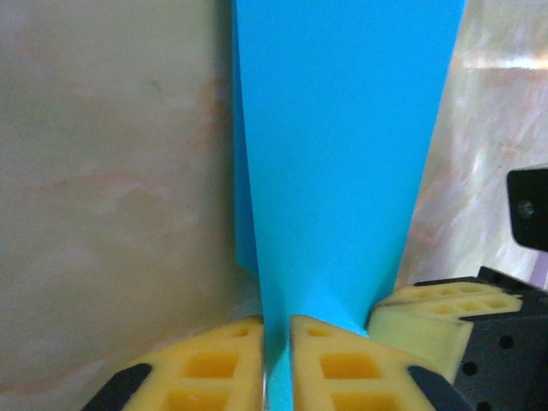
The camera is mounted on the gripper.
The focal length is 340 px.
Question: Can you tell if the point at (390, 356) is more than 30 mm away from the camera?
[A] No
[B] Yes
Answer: [B] Yes

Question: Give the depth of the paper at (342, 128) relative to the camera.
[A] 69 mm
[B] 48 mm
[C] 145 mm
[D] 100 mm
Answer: [D] 100 mm

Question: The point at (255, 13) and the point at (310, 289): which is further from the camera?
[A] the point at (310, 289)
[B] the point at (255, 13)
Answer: [A] the point at (310, 289)

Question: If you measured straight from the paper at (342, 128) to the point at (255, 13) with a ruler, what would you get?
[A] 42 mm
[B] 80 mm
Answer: [A] 42 mm

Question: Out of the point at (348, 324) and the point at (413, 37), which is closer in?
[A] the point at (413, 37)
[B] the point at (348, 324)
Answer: [A] the point at (413, 37)

